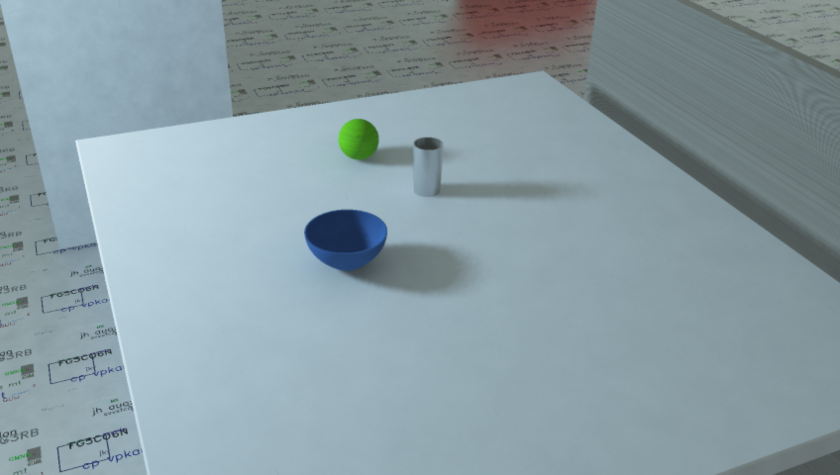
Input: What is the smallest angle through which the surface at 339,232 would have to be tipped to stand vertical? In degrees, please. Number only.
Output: 37
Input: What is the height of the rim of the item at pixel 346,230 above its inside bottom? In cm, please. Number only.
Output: 4.0
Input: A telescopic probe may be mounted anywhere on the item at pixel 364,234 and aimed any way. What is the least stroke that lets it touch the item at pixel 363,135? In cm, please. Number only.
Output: 18.4
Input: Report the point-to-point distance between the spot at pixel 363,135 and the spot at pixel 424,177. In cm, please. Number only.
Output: 12.1
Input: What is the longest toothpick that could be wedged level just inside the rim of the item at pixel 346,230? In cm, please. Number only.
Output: 9.0
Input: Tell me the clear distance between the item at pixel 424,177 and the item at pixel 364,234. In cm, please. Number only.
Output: 12.8
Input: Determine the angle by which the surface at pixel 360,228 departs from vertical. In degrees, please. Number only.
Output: 31
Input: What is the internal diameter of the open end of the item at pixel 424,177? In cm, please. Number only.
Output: 3.6
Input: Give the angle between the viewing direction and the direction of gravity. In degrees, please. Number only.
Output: 57
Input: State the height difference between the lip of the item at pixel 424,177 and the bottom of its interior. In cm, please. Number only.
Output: 6.1
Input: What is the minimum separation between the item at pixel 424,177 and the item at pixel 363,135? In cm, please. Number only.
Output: 8.3
